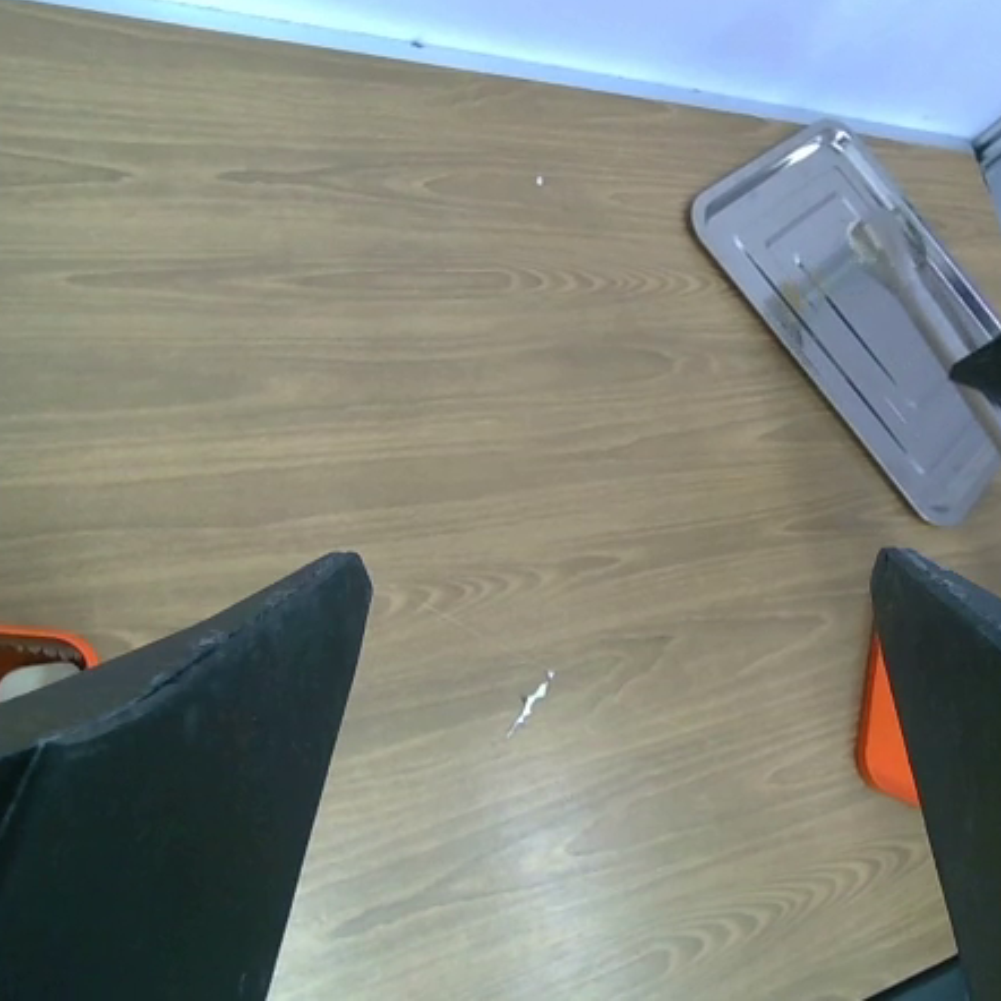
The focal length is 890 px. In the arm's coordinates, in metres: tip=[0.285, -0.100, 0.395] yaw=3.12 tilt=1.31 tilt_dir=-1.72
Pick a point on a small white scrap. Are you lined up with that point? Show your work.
Small white scrap: at (540, 694)
Going straight down, the gripper lands at: (311, 755)
Offset right in the image: about 0.127 m
Offset up in the image: about 0.041 m
Image right, in the arm's axes = (cos(yaw), sin(yaw)) = (cos(3.12), sin(3.12)) = (-1.000, 0.022)
Image up, in the arm's axes = (-sin(yaw), cos(yaw)) = (-0.022, -1.000)
Move = offset right * image right + offset up * image up = 0.127 * (-1.000, 0.022) + 0.041 * (-0.022, -1.000) = (-0.128, -0.038) m
Target = tip + move = (0.285, -0.100) + (-0.128, -0.038) = (0.157, -0.138) m
Distance to move = sqrt((-0.128)^2 + (-0.038)^2) = 0.134 m
Lined up (within 0.02 m)? 0.134 >= 0.02, so no
